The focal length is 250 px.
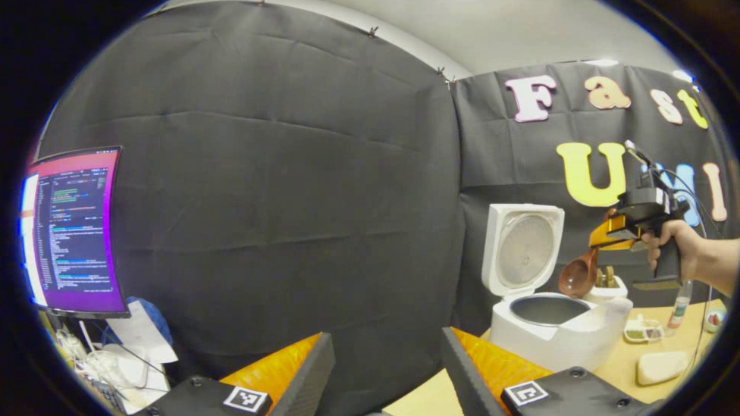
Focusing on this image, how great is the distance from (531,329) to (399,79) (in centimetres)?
129.0

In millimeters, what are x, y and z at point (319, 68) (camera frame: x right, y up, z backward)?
(-199, 621, -786)

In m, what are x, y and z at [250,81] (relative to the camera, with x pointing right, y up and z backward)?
(-0.387, 0.476, -0.619)

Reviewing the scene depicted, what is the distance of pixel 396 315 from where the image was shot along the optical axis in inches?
38.09

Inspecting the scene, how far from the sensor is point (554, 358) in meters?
0.267

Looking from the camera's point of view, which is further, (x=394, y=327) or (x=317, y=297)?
(x=394, y=327)

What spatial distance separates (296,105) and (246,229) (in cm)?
48.2

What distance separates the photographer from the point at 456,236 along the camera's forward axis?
1.214 metres

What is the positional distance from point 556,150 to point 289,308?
1.367m

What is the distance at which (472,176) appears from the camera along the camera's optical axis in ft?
4.029

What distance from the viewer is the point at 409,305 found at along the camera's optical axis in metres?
1.011

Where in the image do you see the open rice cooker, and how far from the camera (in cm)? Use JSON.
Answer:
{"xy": [553, 328], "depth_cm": 33.2}

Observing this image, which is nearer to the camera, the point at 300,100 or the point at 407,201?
the point at 300,100

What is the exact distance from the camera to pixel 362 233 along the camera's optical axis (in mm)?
889

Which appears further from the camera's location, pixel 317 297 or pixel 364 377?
pixel 364 377

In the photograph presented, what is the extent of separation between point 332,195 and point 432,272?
2.128ft

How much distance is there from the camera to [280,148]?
69.7 centimetres

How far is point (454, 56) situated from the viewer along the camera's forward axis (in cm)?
267.4
